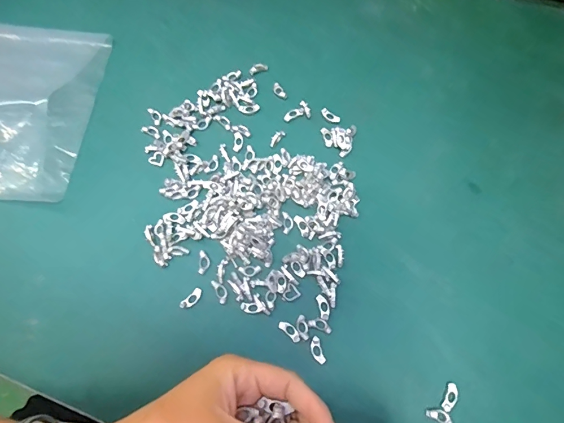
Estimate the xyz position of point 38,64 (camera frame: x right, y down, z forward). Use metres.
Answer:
(-0.262, -0.159, 0.409)

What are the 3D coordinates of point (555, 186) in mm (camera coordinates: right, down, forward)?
(256, -23, 390)

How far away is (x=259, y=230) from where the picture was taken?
0.355m

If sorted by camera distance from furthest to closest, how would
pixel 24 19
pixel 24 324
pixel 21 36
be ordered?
1. pixel 24 19
2. pixel 21 36
3. pixel 24 324

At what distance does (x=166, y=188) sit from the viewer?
37.2 cm

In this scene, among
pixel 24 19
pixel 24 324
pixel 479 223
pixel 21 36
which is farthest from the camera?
pixel 24 19

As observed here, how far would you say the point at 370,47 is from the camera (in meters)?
0.434

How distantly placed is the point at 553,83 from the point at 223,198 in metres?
0.361

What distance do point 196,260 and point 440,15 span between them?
1.237 feet

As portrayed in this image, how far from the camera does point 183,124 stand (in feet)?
1.296

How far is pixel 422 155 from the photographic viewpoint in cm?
40.4

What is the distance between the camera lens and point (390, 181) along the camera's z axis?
1.292 ft

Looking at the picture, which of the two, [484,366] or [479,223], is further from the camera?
[479,223]

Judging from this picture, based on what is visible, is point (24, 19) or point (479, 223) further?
point (24, 19)

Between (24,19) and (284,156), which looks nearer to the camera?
(284,156)

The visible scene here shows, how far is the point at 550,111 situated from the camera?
16.39 inches

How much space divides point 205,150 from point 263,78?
0.103 meters

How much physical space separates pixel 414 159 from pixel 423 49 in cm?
12.7

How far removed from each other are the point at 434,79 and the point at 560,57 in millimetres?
138

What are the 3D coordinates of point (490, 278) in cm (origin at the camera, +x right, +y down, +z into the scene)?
(18.1, 5.9, 36.1)

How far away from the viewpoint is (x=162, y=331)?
339mm

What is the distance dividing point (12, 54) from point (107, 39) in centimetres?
10.1

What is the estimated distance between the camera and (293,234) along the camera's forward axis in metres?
0.369
